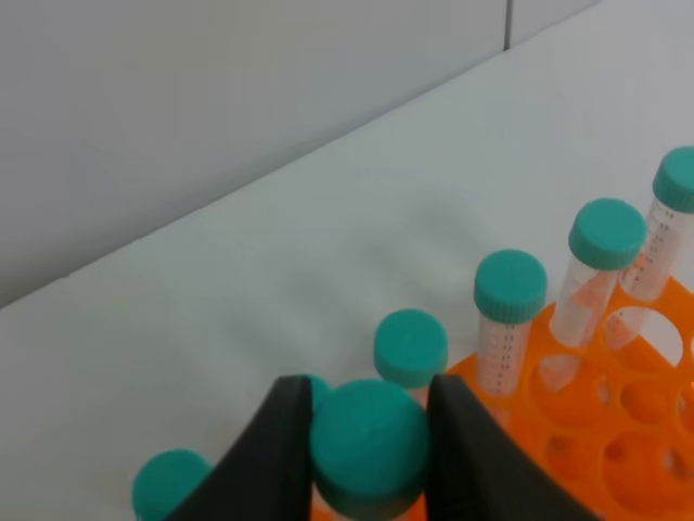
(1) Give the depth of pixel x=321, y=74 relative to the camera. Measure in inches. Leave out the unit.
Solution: 16.0
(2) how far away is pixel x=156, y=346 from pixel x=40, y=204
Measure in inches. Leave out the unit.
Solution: 3.7
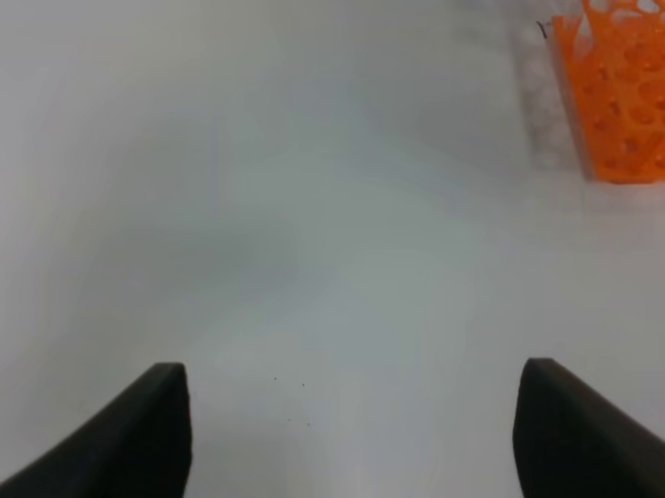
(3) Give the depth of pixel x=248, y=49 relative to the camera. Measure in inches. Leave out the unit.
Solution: 18.4
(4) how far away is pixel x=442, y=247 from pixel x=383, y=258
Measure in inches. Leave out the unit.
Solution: 1.5
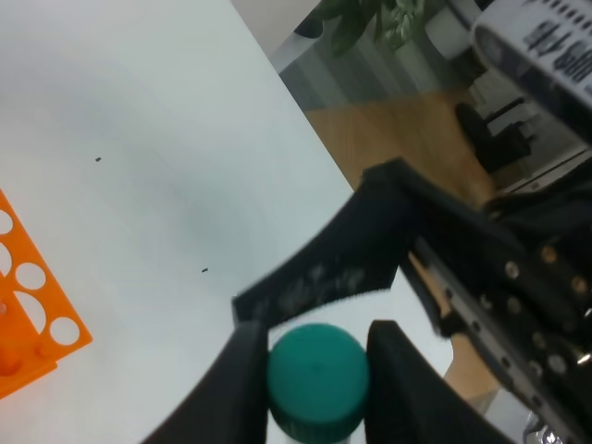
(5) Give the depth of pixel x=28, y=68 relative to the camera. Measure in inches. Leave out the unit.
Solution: 16.3
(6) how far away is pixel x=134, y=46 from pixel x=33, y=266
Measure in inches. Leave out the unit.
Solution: 10.2
